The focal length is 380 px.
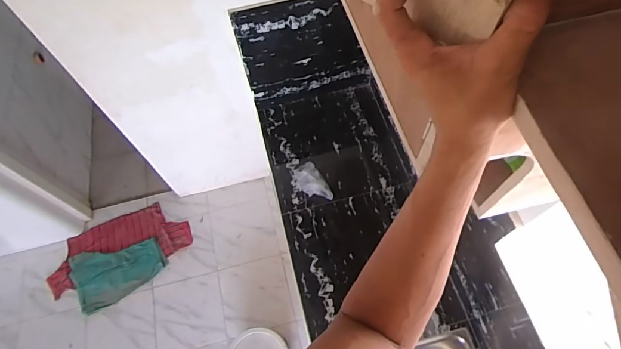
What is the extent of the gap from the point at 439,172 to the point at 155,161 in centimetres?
246.4

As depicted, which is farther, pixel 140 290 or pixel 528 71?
pixel 140 290

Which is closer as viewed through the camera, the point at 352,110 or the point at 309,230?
the point at 309,230

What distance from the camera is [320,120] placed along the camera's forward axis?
213.6 centimetres

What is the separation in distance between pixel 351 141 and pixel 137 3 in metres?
1.175

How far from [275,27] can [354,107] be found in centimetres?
64.1

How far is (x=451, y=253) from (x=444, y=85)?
6.70 inches

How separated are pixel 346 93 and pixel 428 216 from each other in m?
1.879

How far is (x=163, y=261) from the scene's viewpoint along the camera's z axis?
105.68 inches

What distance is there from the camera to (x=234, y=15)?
1.571 meters

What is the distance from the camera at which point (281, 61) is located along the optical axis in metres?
1.838

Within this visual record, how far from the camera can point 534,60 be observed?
271 mm

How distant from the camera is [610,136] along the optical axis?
0.794ft

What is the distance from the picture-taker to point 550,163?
0.790 feet

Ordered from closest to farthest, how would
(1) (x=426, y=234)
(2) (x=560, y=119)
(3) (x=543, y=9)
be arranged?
(3) (x=543, y=9) < (2) (x=560, y=119) < (1) (x=426, y=234)

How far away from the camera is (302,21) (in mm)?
1693

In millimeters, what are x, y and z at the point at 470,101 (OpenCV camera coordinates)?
(110, -50, 259)

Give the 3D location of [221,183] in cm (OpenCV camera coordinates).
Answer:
(-67.2, 6.7, 284.1)

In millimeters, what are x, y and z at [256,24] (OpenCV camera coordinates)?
(-233, -652, 1641)

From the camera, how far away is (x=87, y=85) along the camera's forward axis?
170.7 cm

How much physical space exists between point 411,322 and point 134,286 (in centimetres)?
264.0

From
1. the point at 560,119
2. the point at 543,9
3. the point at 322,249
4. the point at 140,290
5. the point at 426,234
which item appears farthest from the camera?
the point at 140,290

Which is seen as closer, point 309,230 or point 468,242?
point 468,242
